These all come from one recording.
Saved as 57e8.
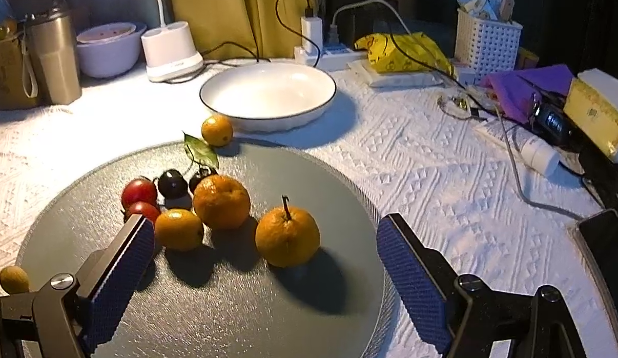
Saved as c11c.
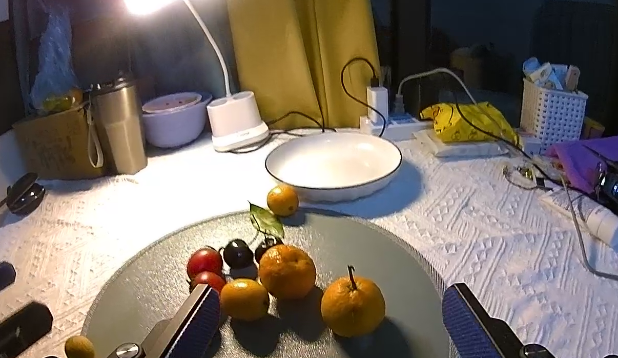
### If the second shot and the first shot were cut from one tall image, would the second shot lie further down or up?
up

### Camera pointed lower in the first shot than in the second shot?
yes

